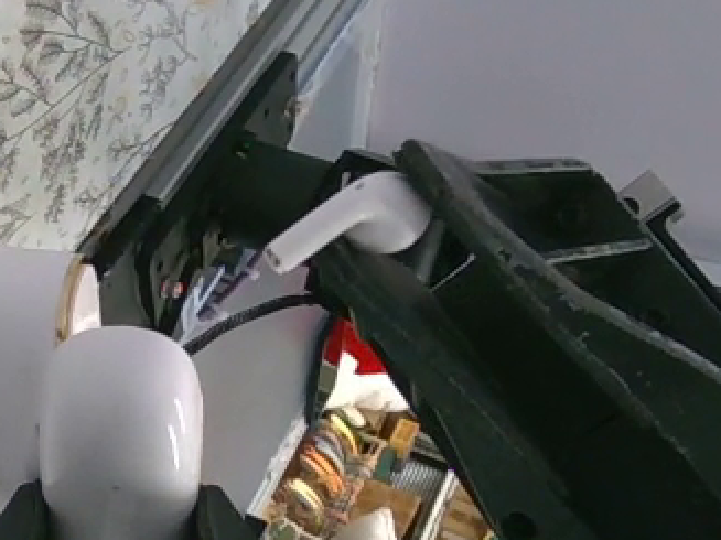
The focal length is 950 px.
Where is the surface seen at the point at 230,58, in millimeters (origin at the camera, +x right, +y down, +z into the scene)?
(-77, -123, 564)

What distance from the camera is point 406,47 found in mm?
855

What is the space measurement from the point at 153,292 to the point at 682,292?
0.334m

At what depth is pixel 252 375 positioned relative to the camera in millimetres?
801

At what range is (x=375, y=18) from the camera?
81.2cm

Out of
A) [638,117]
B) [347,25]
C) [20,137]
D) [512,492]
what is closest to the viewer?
[512,492]

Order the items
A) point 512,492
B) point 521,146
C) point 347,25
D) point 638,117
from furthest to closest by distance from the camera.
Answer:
point 521,146 > point 638,117 > point 347,25 > point 512,492

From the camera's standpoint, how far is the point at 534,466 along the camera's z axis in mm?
205

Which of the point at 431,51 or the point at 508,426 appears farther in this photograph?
the point at 431,51

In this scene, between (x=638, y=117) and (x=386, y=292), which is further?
(x=638, y=117)

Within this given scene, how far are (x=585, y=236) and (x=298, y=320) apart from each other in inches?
26.21

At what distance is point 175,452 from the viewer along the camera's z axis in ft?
0.399

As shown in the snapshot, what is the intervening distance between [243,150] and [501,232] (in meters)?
0.398

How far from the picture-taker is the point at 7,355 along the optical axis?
0.410 feet

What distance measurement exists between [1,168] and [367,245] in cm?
22.2

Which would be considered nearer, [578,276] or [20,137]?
[578,276]

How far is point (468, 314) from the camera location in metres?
0.197

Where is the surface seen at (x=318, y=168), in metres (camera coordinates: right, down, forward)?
(-0.026, -0.057, 0.561)

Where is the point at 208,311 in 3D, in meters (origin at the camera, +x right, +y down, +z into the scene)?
(-0.100, 0.027, 0.620)

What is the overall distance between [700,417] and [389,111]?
2.373 ft

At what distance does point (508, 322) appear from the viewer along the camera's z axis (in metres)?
0.197

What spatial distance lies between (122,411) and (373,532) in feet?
11.512

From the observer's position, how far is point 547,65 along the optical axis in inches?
32.51
